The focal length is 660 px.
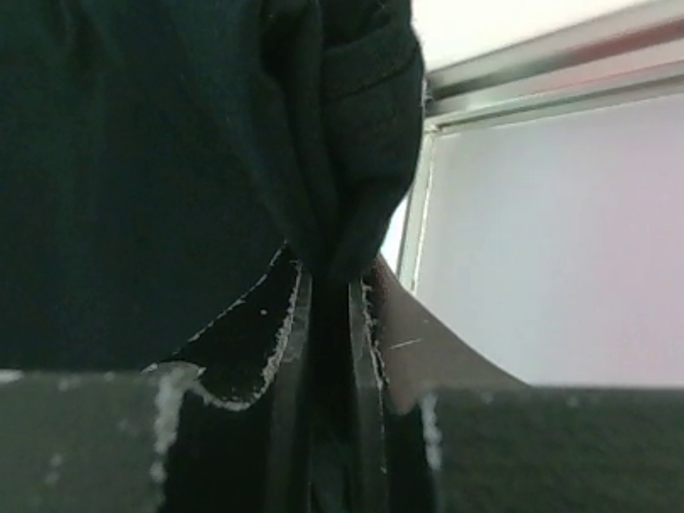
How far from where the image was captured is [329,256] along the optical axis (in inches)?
5.12

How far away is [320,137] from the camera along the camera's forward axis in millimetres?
129

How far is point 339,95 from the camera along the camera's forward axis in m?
0.128

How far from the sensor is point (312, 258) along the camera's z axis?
0.424 ft

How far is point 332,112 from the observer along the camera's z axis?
12.9cm
